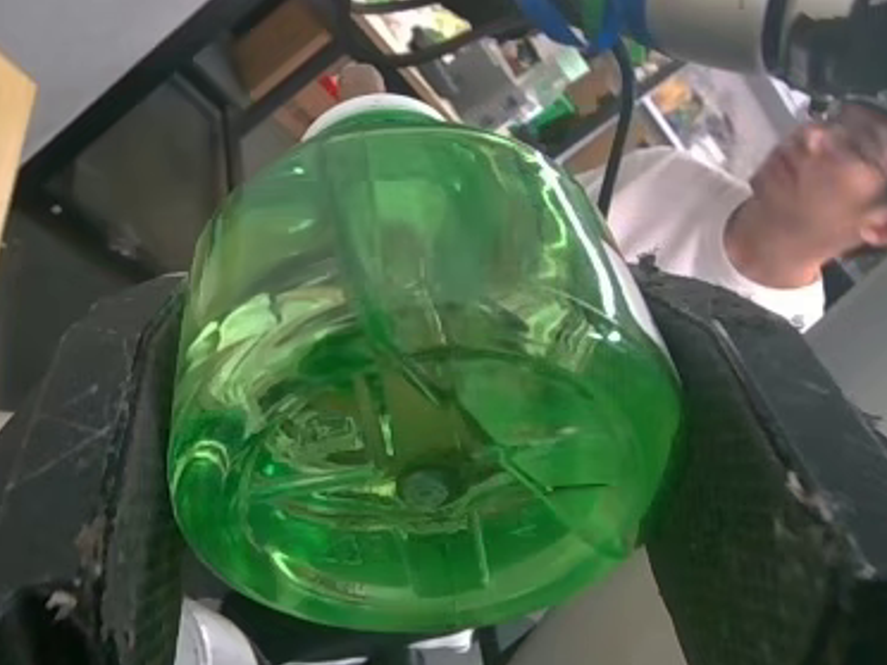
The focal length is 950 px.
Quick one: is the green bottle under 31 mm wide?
No

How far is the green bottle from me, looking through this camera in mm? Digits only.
71

